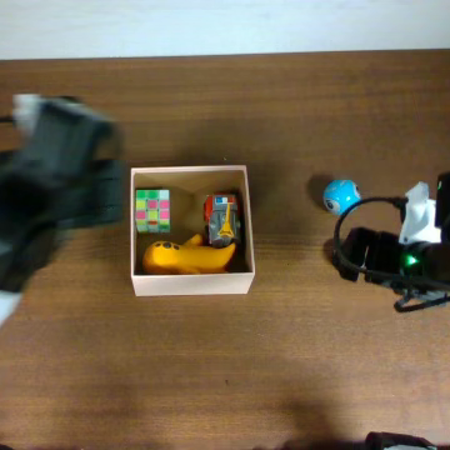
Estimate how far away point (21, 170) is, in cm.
43.9
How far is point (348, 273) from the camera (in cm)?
69.5
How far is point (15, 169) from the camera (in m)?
0.440
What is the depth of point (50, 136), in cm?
43.0
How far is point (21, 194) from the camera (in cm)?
44.2
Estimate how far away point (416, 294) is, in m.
0.685
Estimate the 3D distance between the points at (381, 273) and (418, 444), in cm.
21.3
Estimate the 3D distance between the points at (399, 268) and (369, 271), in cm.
3.4
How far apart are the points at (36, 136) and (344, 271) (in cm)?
42.5
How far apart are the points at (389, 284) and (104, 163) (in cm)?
36.5
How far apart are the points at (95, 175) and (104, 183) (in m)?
0.025
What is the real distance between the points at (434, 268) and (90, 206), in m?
0.368
